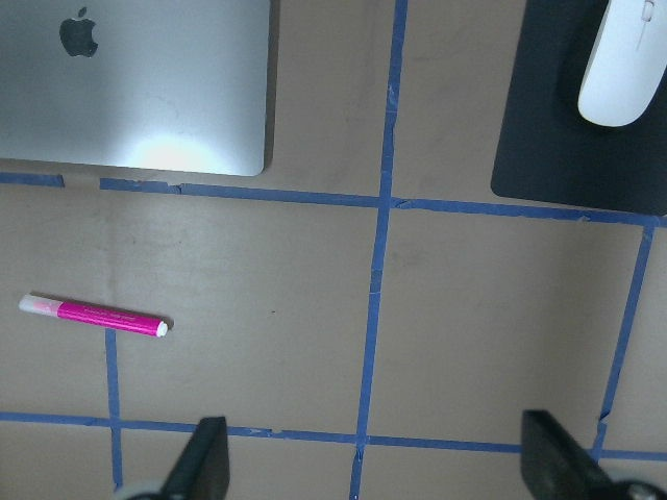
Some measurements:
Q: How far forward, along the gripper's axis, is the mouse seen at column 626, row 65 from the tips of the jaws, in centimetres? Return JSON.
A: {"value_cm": 24.0}
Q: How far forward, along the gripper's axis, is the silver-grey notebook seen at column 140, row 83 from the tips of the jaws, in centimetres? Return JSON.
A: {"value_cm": 25.0}
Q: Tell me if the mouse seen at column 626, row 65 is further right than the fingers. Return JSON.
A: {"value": true}
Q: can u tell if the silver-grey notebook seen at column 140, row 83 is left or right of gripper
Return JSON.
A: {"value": "left"}
